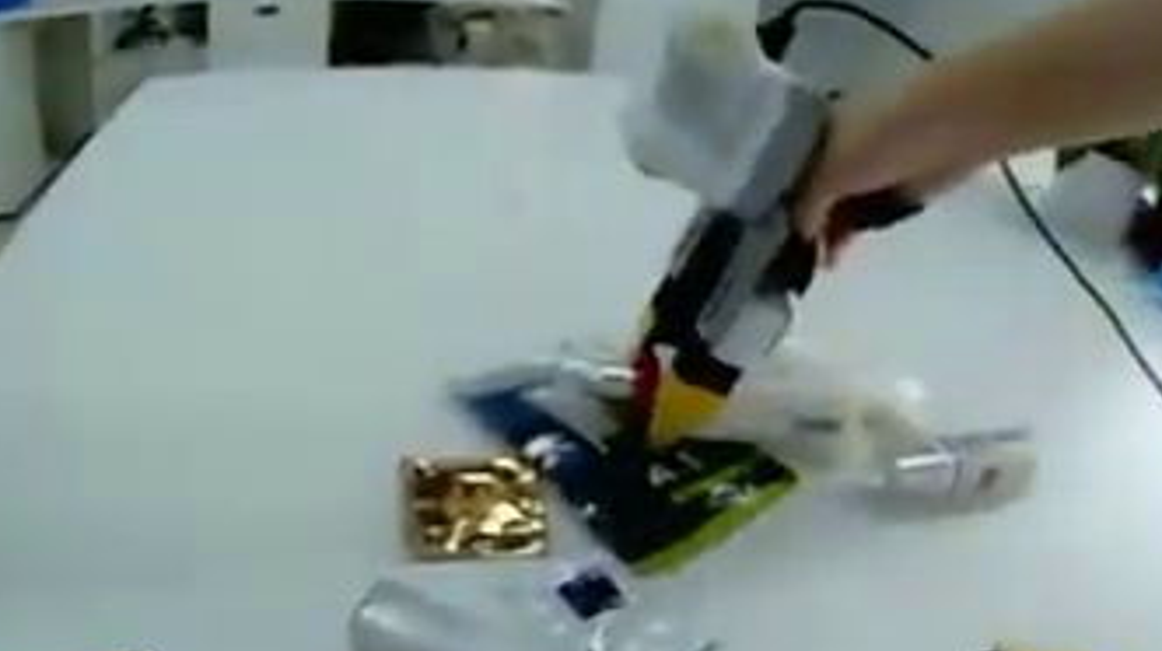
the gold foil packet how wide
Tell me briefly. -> 6.2 centimetres or so.
